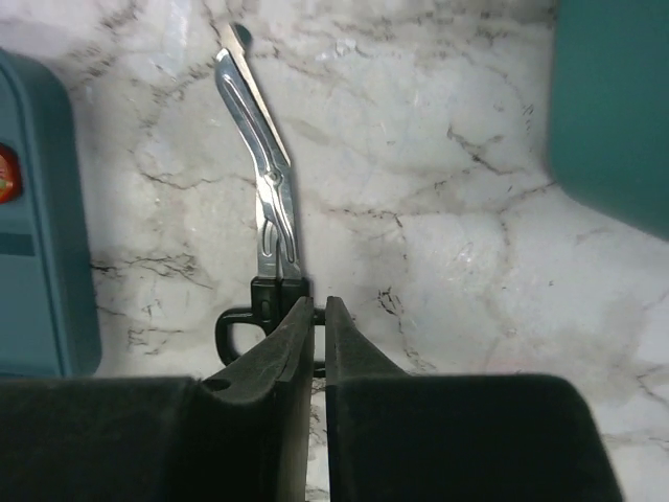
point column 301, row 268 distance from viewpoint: 17.6 centimeters.
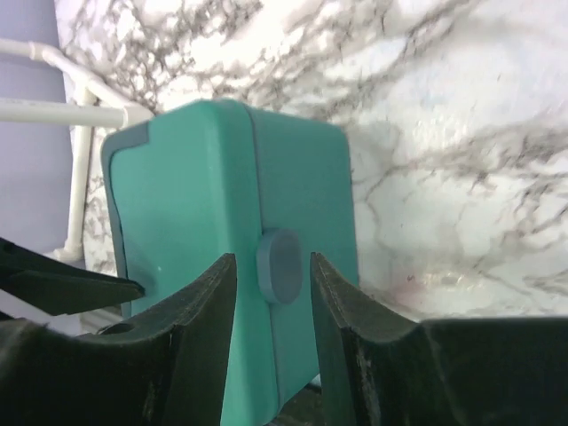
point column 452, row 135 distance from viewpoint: 25.7 centimeters.
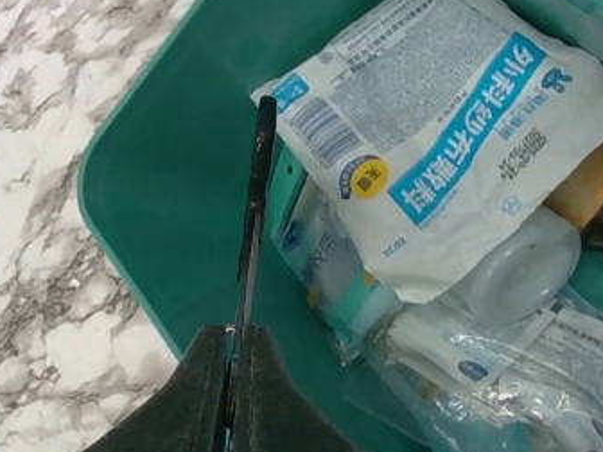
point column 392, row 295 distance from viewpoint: 26.6 centimeters.
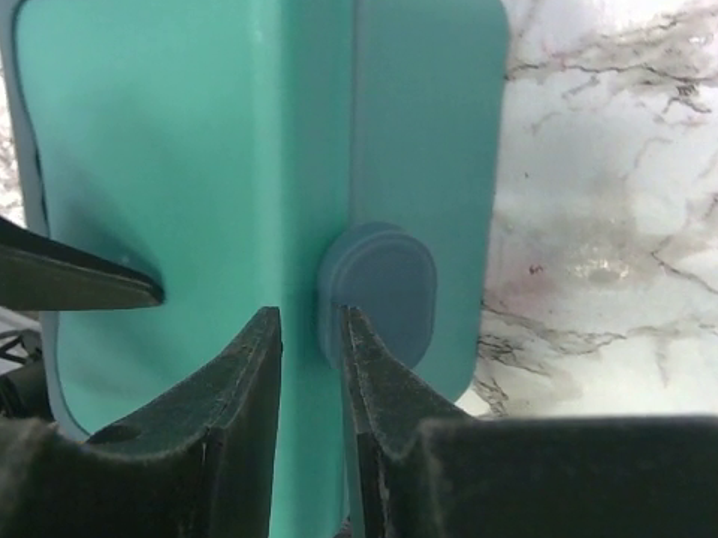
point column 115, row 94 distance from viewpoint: 17.9 centimeters.
